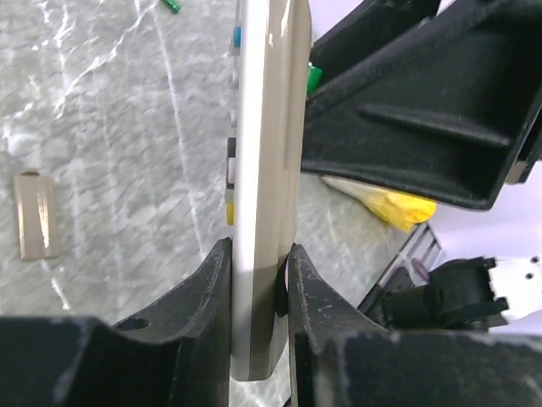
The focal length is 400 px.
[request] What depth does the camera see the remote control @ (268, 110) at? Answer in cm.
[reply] 11.0
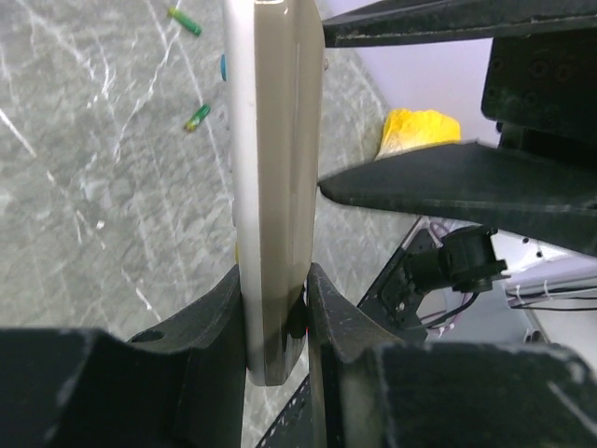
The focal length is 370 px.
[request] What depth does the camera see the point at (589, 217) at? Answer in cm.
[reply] 9.5
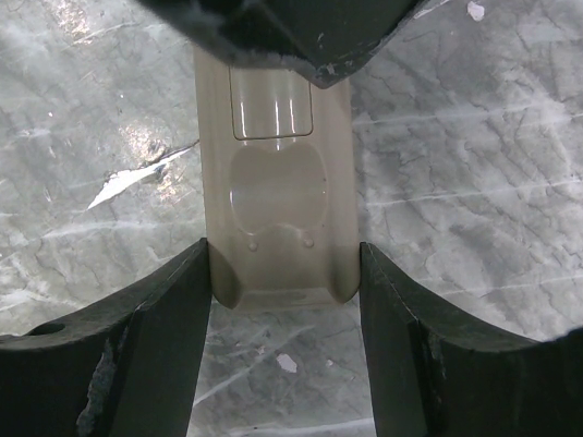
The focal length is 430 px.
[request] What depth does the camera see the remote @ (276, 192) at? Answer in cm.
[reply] 13.1
